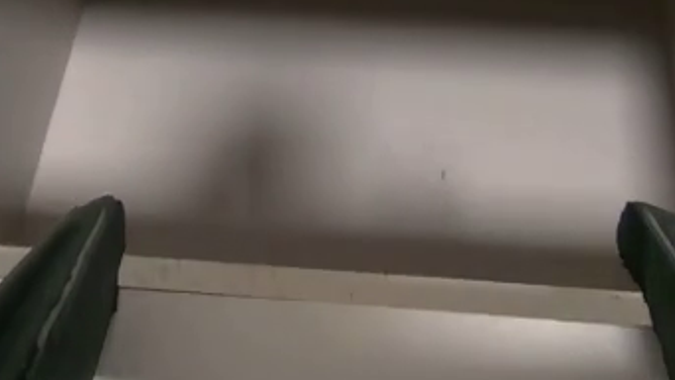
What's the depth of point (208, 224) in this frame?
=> about 31.8 cm
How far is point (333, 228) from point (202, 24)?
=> about 14.3 cm
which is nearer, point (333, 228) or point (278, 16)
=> point (333, 228)
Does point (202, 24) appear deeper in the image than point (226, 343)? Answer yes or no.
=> yes
